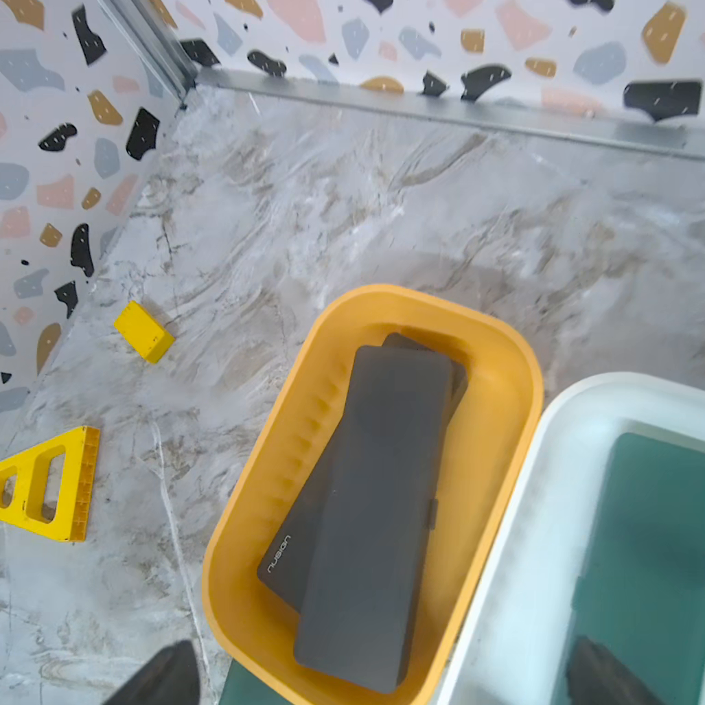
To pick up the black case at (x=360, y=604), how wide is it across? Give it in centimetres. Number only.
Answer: 6.8
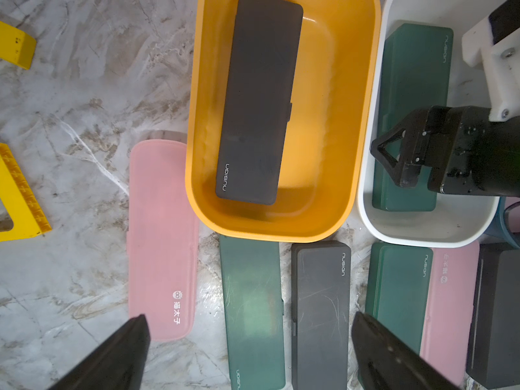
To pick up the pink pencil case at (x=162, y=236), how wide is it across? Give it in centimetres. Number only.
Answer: 7.8
